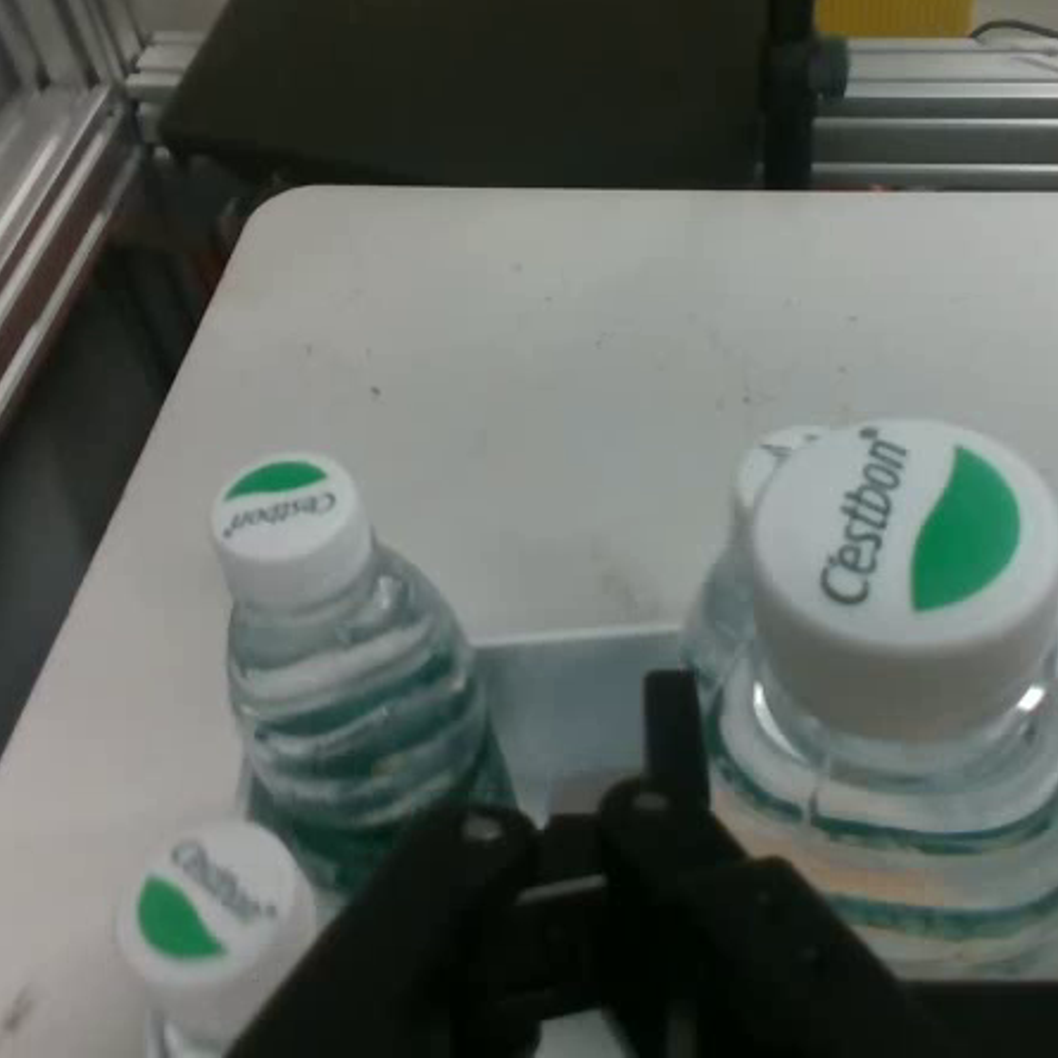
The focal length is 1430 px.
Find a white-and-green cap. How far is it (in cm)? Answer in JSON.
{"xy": [288, 517], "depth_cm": 30.2}
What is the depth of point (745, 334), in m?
0.60
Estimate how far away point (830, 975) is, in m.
0.10
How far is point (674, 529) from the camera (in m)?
0.53
